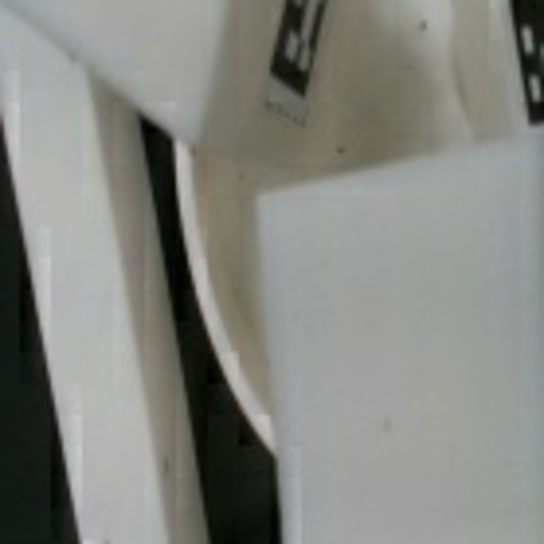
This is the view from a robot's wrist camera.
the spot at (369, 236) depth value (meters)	0.076
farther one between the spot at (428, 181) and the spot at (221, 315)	spot at (221, 315)
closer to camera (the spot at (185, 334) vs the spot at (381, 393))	spot at (381, 393)
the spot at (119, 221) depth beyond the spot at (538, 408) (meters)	0.072
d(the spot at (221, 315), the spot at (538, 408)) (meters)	0.083
